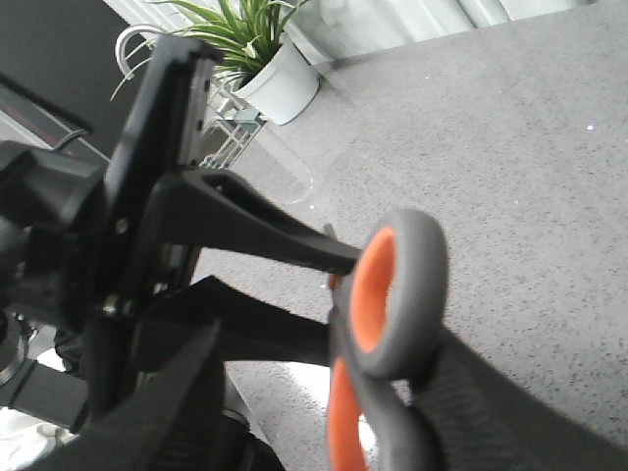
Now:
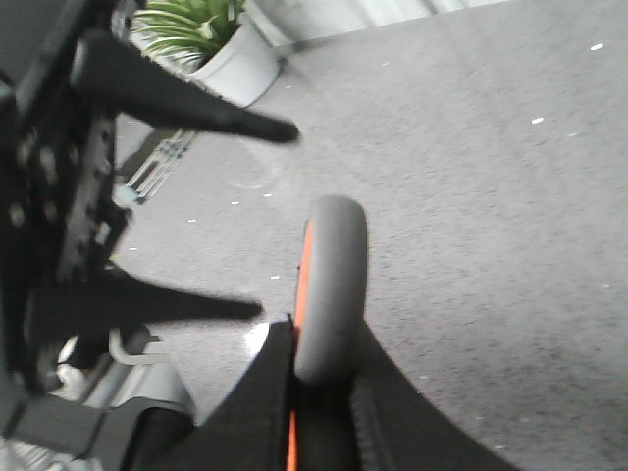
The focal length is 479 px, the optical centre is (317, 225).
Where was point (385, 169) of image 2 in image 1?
[431, 179]
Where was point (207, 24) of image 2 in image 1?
[250, 44]
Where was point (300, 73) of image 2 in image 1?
[340, 89]
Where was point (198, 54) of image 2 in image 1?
[241, 73]
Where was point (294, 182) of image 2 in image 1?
[338, 193]
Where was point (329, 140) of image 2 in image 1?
[372, 153]
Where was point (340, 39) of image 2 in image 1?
[379, 55]
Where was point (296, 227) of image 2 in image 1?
[343, 237]
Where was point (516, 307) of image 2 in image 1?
[578, 312]
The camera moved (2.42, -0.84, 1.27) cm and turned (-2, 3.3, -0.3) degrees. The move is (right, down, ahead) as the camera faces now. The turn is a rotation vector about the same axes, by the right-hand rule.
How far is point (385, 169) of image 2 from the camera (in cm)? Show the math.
Match in image 1: (431, 179)
Lens distortion: small
Corrected for the turn = (431, 179) rotated by (2, -3.3, 0.3) degrees = (403, 163)
Disparity in x = 403 - 385 = 18 px
Pixels from centre = 403 - 317 = 86 px
Depth = (focal length * move right - pixels from centre * move ahead) / disparity = (479 * 2.42 - 86 * 1.27) / 18 = (1159.18 - 109.22) / 18 = 1049.96 / 18 = 58.3 cm
